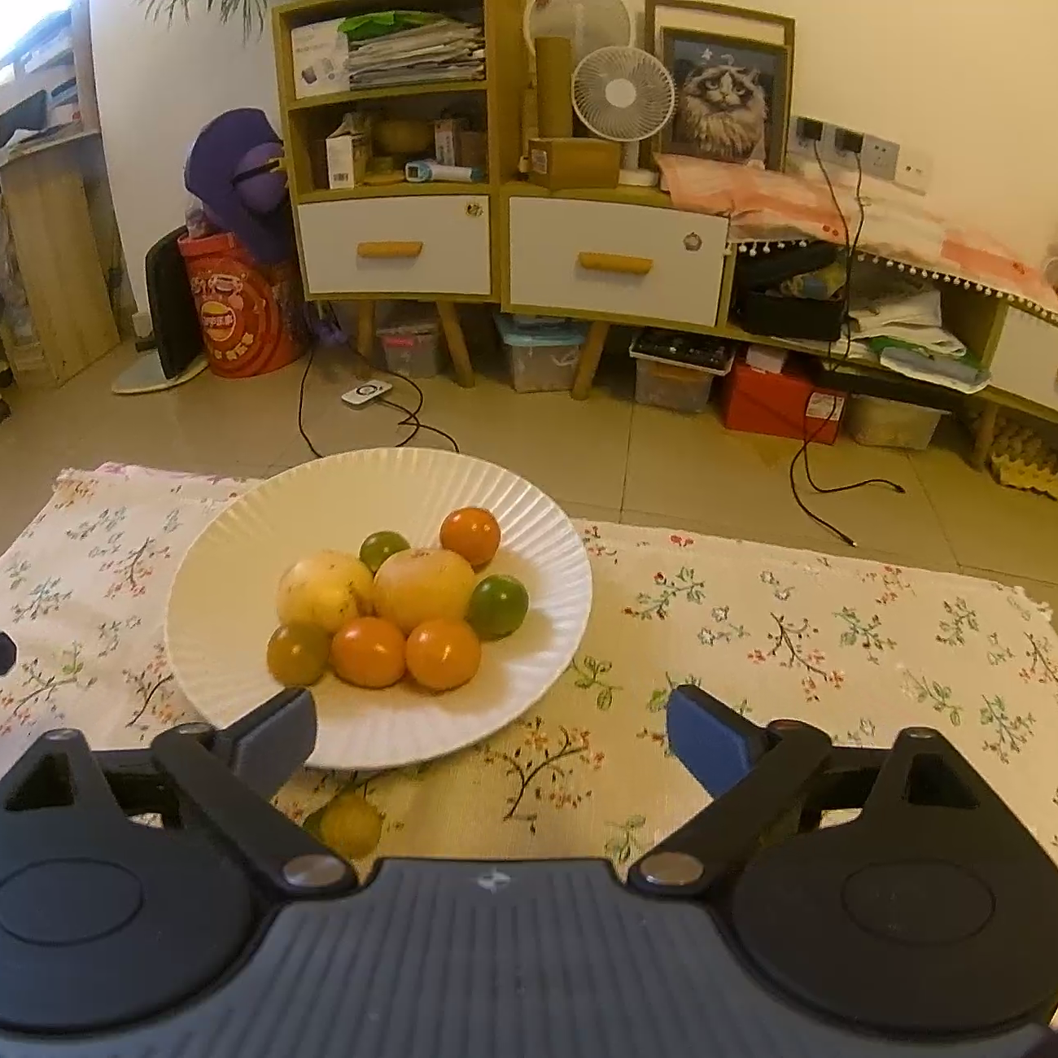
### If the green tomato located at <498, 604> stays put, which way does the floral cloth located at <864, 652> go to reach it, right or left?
left

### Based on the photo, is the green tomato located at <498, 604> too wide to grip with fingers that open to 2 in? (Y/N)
N.

